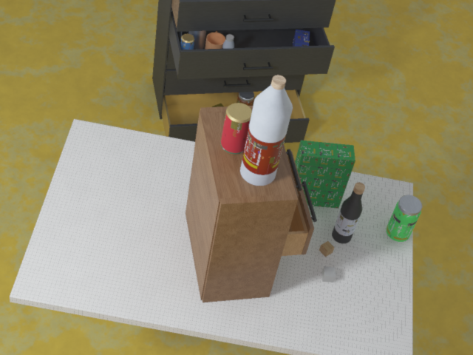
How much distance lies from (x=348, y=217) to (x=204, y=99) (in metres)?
1.730

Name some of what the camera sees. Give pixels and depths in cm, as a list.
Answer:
- jar (403, 218): 254.4 cm
- can (236, 128): 210.8 cm

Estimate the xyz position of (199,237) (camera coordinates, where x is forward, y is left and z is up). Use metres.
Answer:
(2.367, 0.099, -0.161)

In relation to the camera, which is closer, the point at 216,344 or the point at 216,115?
the point at 216,115

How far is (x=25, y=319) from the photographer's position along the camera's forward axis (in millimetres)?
3275

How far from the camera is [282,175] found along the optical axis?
215.9 centimetres

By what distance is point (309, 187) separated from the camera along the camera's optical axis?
2.609 metres

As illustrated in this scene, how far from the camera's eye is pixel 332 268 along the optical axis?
2.496m

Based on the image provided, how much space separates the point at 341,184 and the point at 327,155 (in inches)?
5.00

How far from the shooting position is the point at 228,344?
3321 mm

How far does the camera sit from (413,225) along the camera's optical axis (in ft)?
8.455

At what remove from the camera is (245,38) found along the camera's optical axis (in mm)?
3737

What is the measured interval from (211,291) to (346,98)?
2124 millimetres

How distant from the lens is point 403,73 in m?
4.458

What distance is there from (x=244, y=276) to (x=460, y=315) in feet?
4.994

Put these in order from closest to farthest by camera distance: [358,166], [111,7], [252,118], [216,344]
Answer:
[252,118], [216,344], [358,166], [111,7]

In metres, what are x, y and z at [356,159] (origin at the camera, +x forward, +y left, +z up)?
(4.029, -0.551, 0.083)
